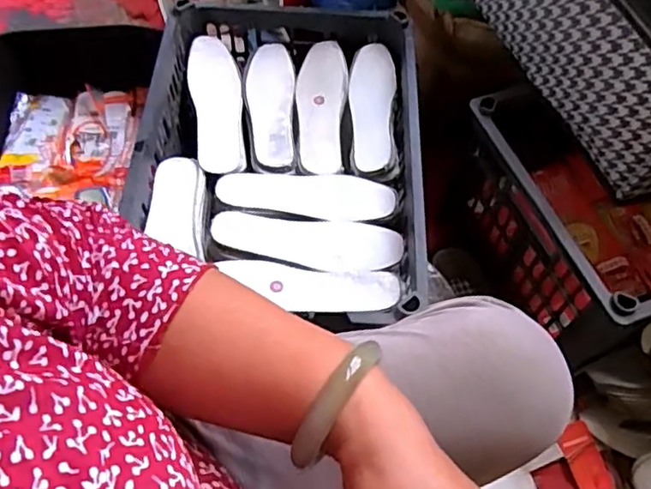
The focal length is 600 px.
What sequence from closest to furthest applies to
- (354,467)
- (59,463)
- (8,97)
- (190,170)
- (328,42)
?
(59,463) < (354,467) < (190,170) < (328,42) < (8,97)

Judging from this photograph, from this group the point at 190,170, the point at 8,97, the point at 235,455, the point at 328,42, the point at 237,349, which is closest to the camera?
the point at 237,349

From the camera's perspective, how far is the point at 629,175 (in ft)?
2.28

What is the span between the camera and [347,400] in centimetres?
29.3

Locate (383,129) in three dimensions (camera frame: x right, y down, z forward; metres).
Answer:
(0.079, -0.157, 0.829)

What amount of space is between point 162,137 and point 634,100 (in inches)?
22.29

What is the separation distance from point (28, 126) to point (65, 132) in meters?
0.06

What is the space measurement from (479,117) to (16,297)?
0.63 meters

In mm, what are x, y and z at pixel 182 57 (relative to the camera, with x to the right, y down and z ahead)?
(-209, -273, 885)

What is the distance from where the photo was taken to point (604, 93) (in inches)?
26.50

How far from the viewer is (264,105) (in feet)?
2.75

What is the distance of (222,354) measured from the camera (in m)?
0.31

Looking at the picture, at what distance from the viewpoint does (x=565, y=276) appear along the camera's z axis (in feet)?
2.37

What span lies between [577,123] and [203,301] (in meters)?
0.58

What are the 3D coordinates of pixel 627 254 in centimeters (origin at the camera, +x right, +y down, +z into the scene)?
(44.6, 1.5, 89.1)

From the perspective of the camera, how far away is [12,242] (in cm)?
27.2

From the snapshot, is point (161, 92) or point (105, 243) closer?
point (105, 243)

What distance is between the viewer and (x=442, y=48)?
0.90 m

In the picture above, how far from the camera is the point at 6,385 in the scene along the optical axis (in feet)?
0.71

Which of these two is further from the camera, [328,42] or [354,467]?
[328,42]

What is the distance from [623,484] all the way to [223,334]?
70.6 cm

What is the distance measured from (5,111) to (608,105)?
926 mm
